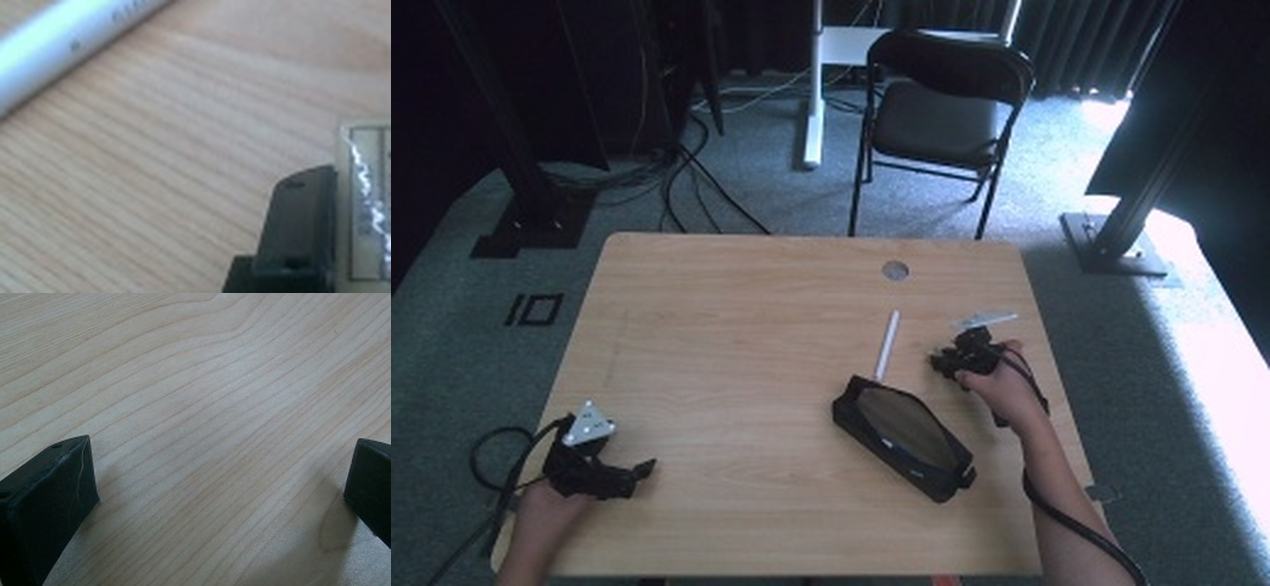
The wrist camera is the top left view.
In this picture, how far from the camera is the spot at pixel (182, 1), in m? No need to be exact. 0.16 metres
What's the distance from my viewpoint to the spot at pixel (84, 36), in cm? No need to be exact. 15 centimetres
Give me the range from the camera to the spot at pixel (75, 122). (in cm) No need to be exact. 15 centimetres
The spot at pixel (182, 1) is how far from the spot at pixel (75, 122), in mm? 37 millimetres
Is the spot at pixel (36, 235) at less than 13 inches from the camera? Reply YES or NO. YES
